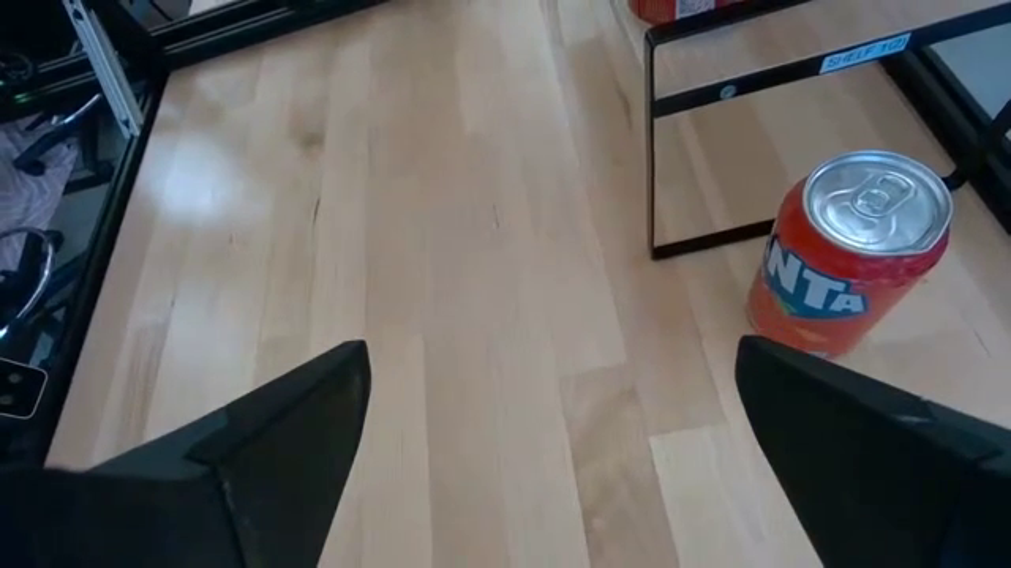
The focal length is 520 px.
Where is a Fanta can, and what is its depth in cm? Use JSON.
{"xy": [853, 254], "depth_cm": 21.3}
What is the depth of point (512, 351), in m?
0.357
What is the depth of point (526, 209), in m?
0.410
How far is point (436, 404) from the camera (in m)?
0.352
